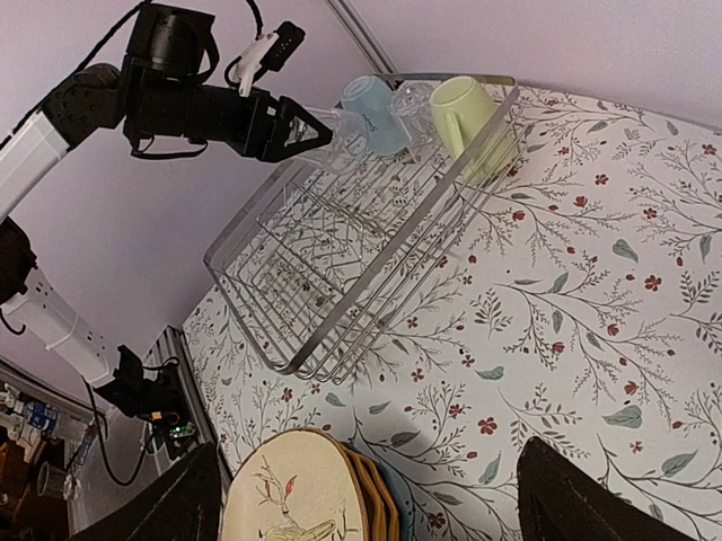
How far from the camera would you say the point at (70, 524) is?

About 59 centimetres.

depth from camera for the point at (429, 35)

About 60 centimetres.

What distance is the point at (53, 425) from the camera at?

About 69 centimetres.

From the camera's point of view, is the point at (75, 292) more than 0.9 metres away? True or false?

False.

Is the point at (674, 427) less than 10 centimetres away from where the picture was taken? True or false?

False.

